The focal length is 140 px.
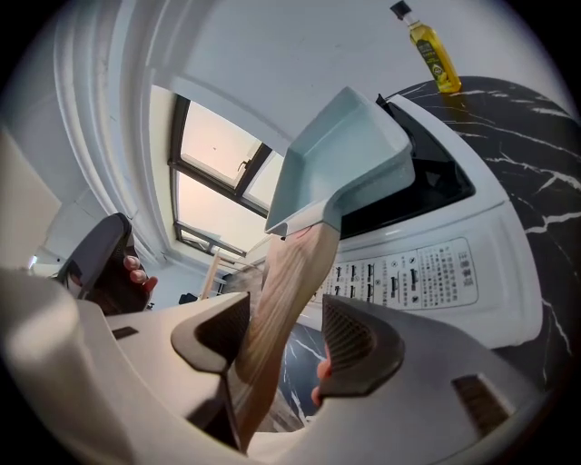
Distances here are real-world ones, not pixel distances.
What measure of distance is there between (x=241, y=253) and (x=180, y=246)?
6.041ft

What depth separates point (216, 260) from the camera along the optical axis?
7.960 ft

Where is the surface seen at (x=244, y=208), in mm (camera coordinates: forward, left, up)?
(1853, 612, 300)

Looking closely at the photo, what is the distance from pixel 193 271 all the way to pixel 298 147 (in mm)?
4749

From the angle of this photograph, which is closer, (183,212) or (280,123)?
(280,123)

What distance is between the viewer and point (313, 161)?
0.727 ft

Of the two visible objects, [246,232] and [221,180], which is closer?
[221,180]

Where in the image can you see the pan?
(340, 155)

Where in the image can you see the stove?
(427, 264)

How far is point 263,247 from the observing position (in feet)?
8.52

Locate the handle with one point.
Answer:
(281,301)

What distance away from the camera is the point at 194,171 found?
1.34 meters

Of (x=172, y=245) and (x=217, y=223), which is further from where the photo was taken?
(x=172, y=245)

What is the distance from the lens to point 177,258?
11.161ft

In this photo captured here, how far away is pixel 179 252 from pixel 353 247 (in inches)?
173.33

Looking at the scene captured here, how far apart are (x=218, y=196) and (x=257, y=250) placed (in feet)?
4.70

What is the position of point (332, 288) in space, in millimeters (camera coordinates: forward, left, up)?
(120, -41, -55)

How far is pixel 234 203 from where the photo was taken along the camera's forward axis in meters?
1.81

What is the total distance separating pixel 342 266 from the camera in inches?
4.82

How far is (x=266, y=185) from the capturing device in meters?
1.50
